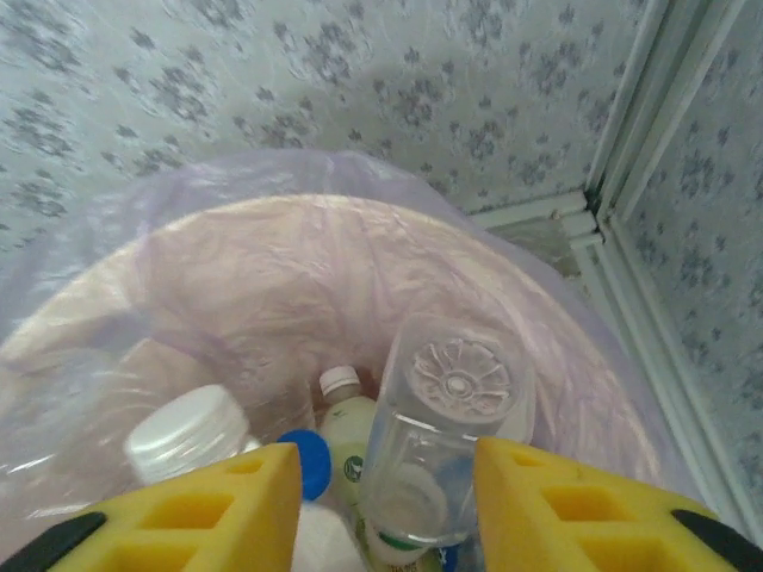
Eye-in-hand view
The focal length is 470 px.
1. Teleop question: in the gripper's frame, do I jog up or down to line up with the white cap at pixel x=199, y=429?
down
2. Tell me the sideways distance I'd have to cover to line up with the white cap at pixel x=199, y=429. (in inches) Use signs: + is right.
-2.6
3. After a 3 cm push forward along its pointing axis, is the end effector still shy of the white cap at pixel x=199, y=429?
yep
